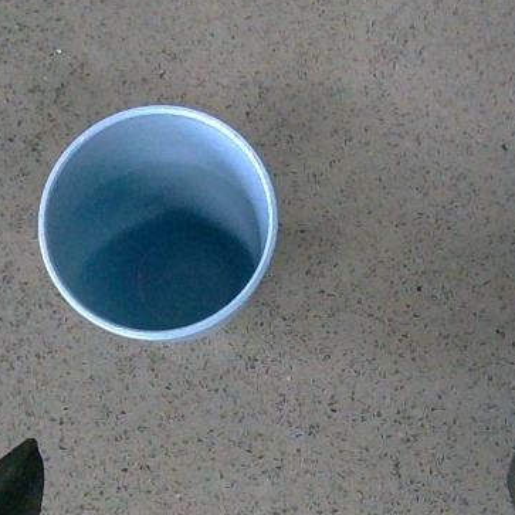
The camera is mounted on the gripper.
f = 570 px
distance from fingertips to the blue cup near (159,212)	18 centimetres.
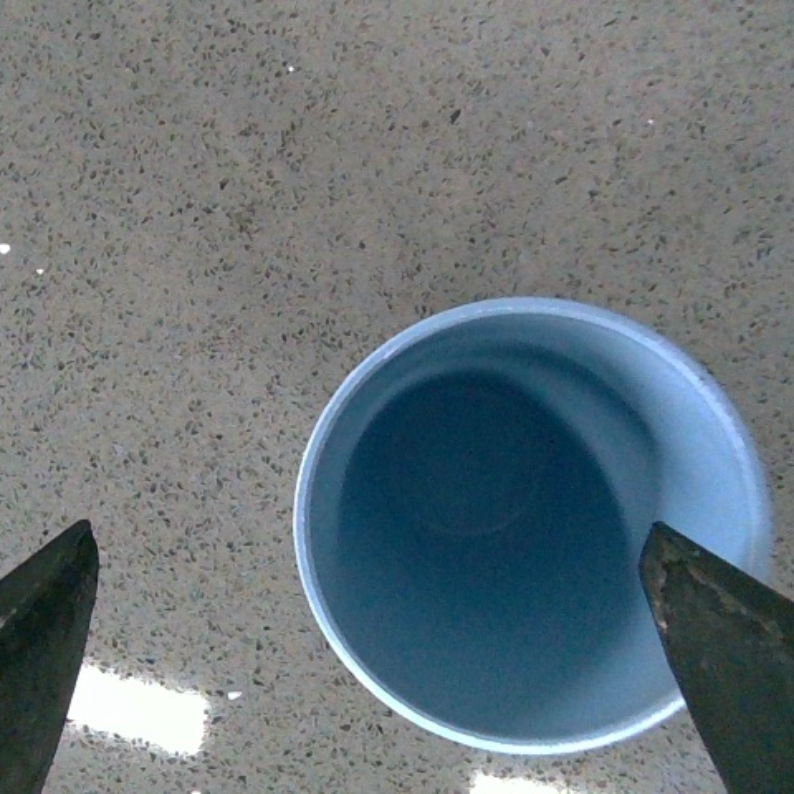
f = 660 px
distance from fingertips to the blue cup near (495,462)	12 centimetres.
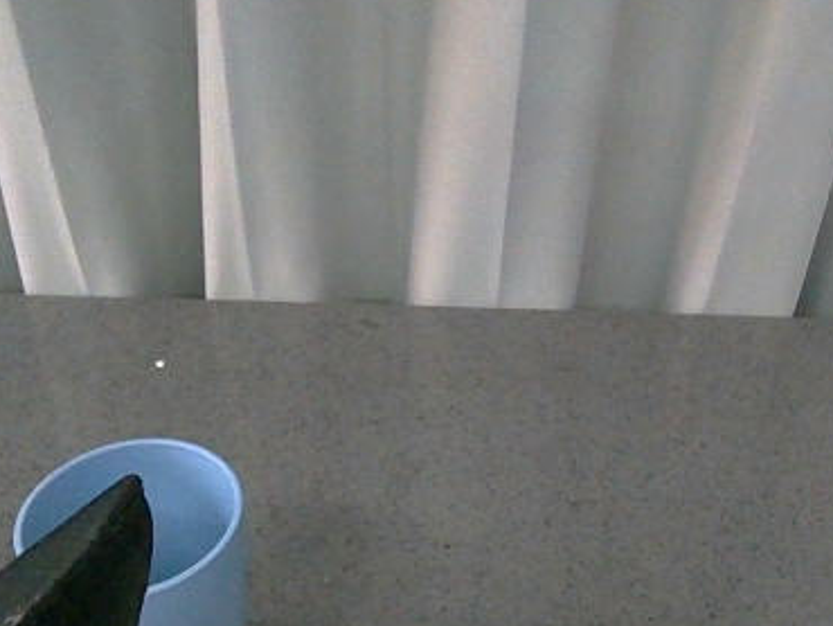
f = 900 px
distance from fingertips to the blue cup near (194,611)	24 centimetres.
